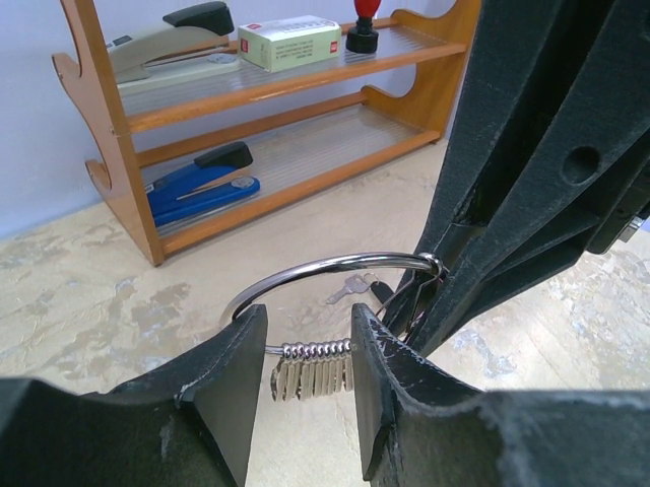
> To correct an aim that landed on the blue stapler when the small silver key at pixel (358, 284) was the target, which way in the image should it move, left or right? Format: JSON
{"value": "right"}
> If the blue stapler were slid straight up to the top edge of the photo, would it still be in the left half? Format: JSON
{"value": "yes"}
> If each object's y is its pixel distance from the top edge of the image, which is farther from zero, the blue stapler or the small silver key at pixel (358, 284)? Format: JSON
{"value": "the small silver key"}
